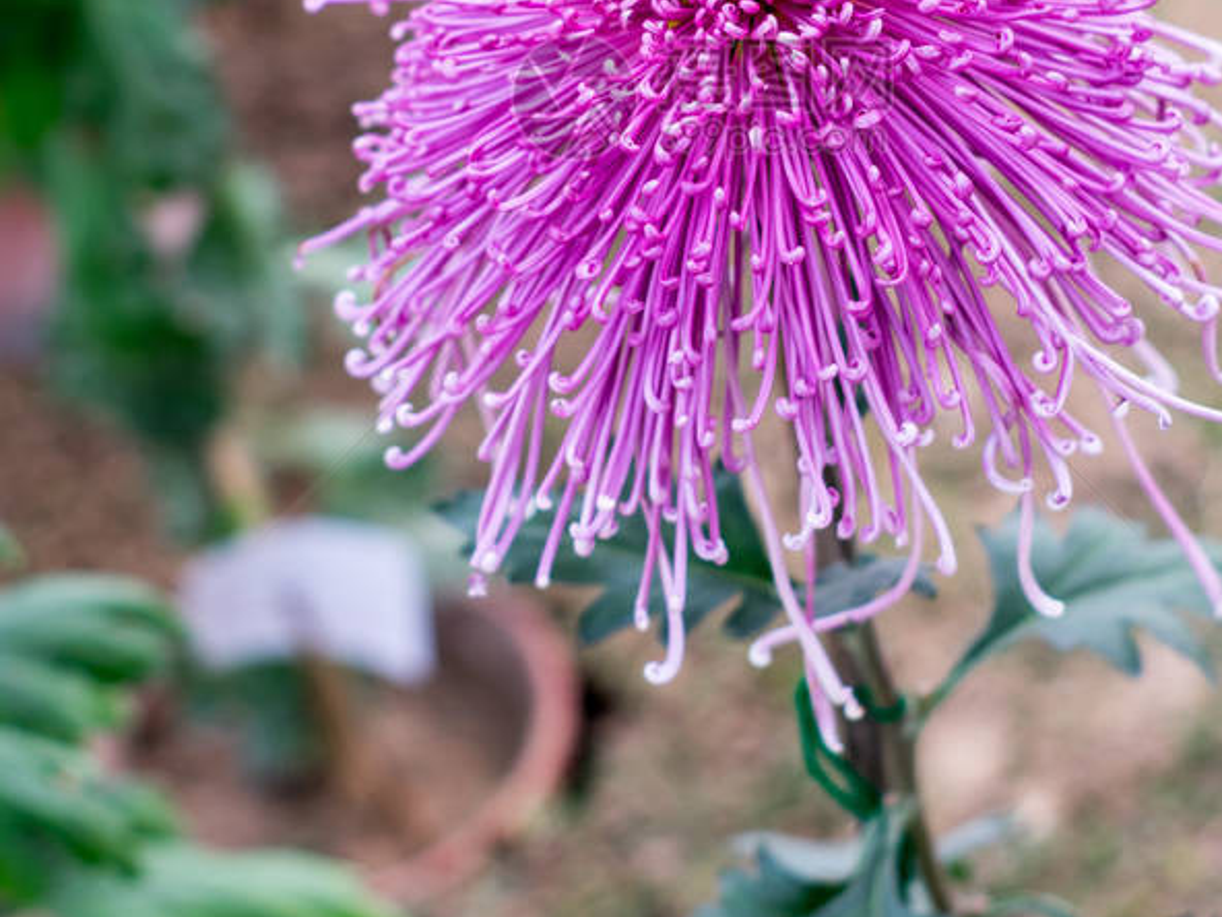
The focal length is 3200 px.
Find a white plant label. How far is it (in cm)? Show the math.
Location: (310, 597)
Opposite edges: (180, 589), (430, 608)
Apparent span = √((430 − 180)² + (608 − 589)²) = 251 px
Real span ≈ 7.2 cm
Distance from the camera = focal length × real span / apparent span = 3200 × 7.2 / 251 = 91.8 cm
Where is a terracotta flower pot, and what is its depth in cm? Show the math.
Location: (504, 725)
Opposite edges: (440, 895), (531, 602)
Apparent span = √((531 − 440)² + (895 − 602)²) = 307 px
Real span ≈ 11.2 cm
Distance from the camera = focal length × real span / apparent span = 3200 × 11.2 / 307 = 116.7 cm
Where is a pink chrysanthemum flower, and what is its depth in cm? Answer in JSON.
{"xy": [789, 155], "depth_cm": 51.1}
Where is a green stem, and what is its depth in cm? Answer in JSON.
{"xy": [888, 748], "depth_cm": 59.6}
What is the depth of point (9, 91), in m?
1.03
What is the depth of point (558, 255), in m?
0.52
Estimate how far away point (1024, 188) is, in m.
0.52
